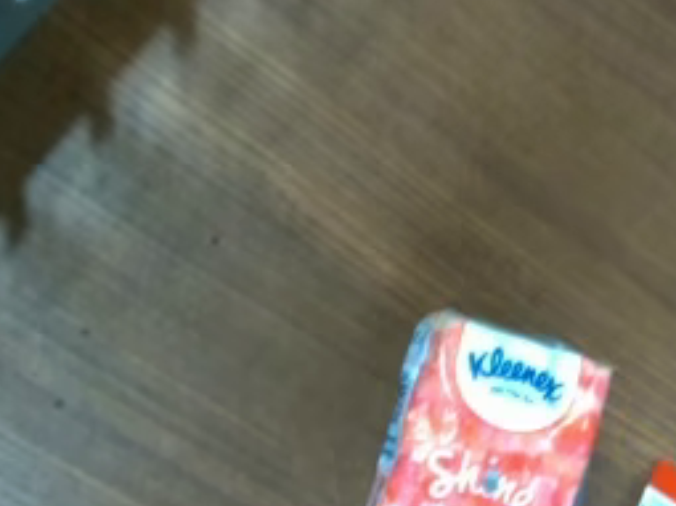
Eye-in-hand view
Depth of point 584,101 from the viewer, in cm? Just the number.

27.3

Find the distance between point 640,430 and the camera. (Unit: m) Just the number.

0.264

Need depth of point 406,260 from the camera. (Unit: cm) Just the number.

26.2

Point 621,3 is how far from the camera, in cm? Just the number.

27.8

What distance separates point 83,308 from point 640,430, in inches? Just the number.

6.8

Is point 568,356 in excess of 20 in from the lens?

no

